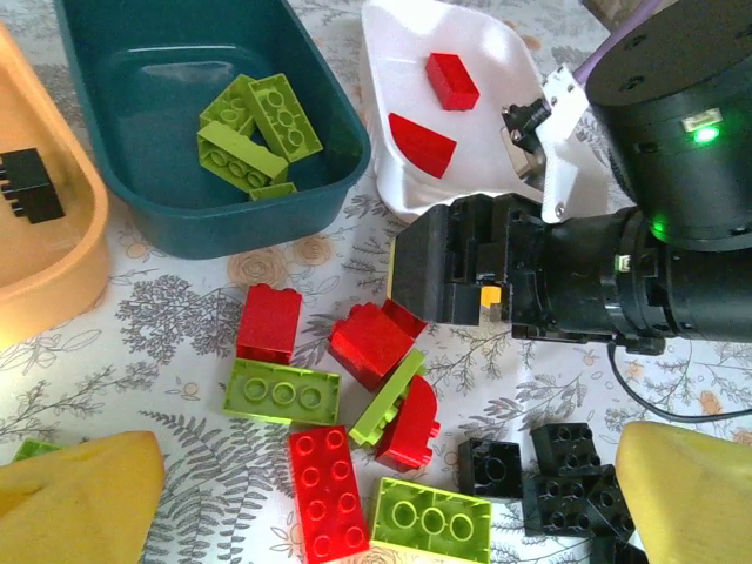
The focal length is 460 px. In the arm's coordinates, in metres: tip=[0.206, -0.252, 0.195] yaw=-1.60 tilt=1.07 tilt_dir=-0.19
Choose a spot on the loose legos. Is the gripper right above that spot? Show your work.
Loose legos: at (320, 494)
Spot straight below the gripper: (291, 535)
Gap right in the image: about 0.010 m
Gap up in the image: about 0.017 m
Image right, in the arm's axes = (cos(yaw), sin(yaw)) = (cos(-1.60), sin(-1.60)) = (-0.029, -1.000)
Image up, in the arm's axes = (-sin(yaw), cos(yaw)) = (1.000, -0.029)
Move = gap right * image right + gap up * image up = 0.010 * (-0.029, -1.000) + 0.017 * (1.000, -0.029) = (0.017, -0.010) m
Goal = tip + move = (0.206, -0.252) + (0.017, -0.010) = (0.223, -0.262) m
Distance to move = sqrt(0.017^2 + (-0.010)^2) = 0.01972 m
Lined up (within 0.02 m)? 0.01972 < 0.02, so yes
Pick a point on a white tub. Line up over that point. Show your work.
White tub: at (394, 72)
Spot straight below the gripper: (291, 535)
Gap right in the image: about 0.057 m
Gap up in the image: about 0.412 m
Image right, in the arm's axes = (cos(yaw), sin(yaw)) = (cos(-1.60), sin(-1.60)) = (-0.029, -1.000)
Image up, in the arm's axes = (-sin(yaw), cos(yaw)) = (1.000, -0.029)
Move = gap right * image right + gap up * image up = 0.057 * (-0.029, -1.000) + 0.412 * (1.000, -0.029) = (0.410, -0.069) m
Goal = tip + move = (0.206, -0.252) + (0.410, -0.069) = (0.616, -0.321) m
Distance to move = sqrt(0.410^2 + (-0.069)^2) = 0.416 m
Lined up already (within 0.02 m)? 0.416 >= 0.02, so no
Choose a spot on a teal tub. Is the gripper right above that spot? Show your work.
Teal tub: at (129, 94)
Spot straight below the gripper: (291, 535)
Gap right in the image: about -0.161 m
Gap up in the image: about 0.301 m
Image right, in the arm's axes = (cos(yaw), sin(yaw)) = (cos(-1.60), sin(-1.60)) = (-0.029, -1.000)
Image up, in the arm's axes = (-sin(yaw), cos(yaw)) = (1.000, -0.029)
Move = gap right * image right + gap up * image up = -0.161 * (-0.029, -1.000) + 0.301 * (1.000, -0.029) = (0.306, 0.152) m
Goal = tip + move = (0.206, -0.252) + (0.306, 0.152) = (0.512, -0.100) m
Distance to move = sqrt(0.306^2 + 0.152^2) = 0.342 m
Lined up (within 0.02 m)? 0.342 >= 0.02, so no
